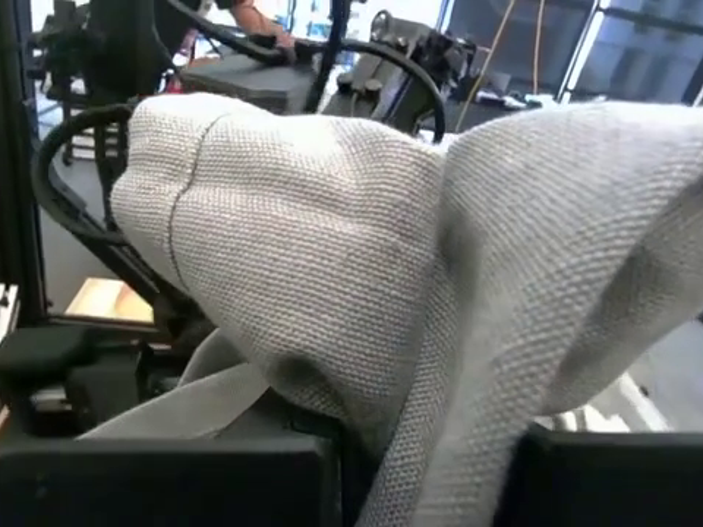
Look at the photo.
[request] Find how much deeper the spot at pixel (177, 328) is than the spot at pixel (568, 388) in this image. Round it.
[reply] Estimated 0.43 m.
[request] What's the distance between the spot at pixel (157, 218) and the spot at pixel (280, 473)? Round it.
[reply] 0.06 m
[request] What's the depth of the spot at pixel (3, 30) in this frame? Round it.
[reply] Around 0.35 m.
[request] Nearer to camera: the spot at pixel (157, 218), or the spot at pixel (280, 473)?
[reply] the spot at pixel (280, 473)
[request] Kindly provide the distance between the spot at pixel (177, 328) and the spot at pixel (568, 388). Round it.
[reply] 0.49 m
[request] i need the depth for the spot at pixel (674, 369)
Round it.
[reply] That's 2.43 m.
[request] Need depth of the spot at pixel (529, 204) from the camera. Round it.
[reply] The depth is 0.06 m.
